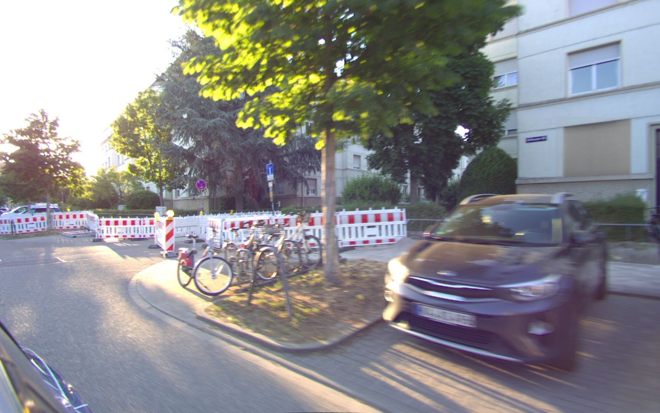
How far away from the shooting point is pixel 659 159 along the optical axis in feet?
38.2

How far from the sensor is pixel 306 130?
5.39 m

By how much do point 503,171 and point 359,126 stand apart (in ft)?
48.1

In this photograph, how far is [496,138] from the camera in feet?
40.6

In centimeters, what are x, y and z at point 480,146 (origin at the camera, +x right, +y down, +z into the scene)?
(564, -207, 1243)

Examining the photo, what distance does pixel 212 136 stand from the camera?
78.0 ft

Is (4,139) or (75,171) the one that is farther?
(75,171)

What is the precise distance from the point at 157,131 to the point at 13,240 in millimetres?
10449

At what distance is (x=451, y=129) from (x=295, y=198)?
75.3ft

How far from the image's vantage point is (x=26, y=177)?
811 inches

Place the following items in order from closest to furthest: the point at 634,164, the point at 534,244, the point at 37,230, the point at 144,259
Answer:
1. the point at 534,244
2. the point at 144,259
3. the point at 634,164
4. the point at 37,230

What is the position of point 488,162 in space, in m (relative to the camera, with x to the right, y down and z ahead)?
(8.55, -2.18, 17.90)

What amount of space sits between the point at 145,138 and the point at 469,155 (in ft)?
73.5

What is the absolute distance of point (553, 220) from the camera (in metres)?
4.65

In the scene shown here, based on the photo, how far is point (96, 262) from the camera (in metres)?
10.1

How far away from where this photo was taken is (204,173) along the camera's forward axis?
2513 cm

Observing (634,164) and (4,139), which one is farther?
(4,139)

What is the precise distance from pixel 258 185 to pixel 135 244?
1346 centimetres

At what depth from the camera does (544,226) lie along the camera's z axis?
3883mm

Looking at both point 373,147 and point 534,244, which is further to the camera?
point 373,147

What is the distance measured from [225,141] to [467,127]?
53.2 feet

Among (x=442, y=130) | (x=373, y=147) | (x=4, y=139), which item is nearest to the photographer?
(x=442, y=130)

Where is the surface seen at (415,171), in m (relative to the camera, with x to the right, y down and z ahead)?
(3.22, -1.18, 12.18)
